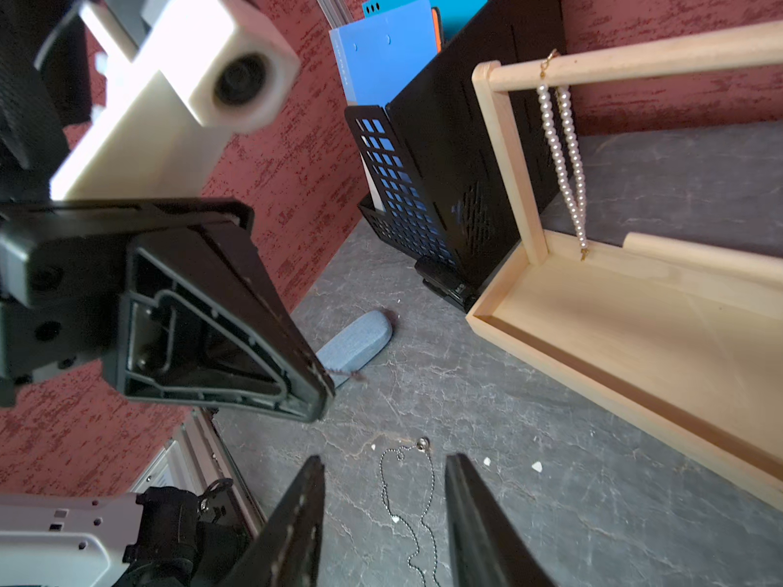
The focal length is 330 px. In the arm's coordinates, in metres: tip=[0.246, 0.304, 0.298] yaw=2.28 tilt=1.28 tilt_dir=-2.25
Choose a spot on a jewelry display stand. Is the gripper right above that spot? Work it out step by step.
Jewelry display stand: at (707, 341)
Spot straight below the gripper: (560, 577)
Gap right in the image ≈ 0.182 m
Gap up in the image ≈ 0.154 m
Image right, in the arm's axes = (cos(yaw), sin(yaw)) = (cos(2.28), sin(2.28)) = (-0.651, 0.759)
Image up, in the arm's axes = (-sin(yaw), cos(yaw)) = (-0.759, -0.651)
Move = gap right · image right + gap up · image up = 0.182 · (-0.651, 0.759) + 0.154 · (-0.759, -0.651) = (-0.235, 0.038) m
Goal = tip + move = (0.246, 0.304) + (-0.235, 0.038) = (0.011, 0.342) m
Length of the move = √((-0.235)² + 0.038²) = 0.238 m
Lined up (within 0.02 m)? 0.238 ≥ 0.02, so no
